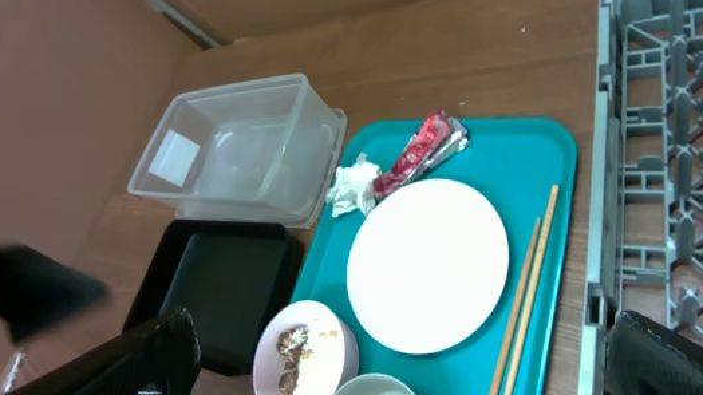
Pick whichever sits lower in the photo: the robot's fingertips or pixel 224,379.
pixel 224,379
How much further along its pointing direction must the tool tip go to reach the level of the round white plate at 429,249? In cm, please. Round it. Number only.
33
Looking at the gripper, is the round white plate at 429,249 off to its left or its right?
right
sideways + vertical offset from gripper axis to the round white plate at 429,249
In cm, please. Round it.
right: 3 and down: 20
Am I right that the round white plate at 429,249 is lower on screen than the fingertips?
no
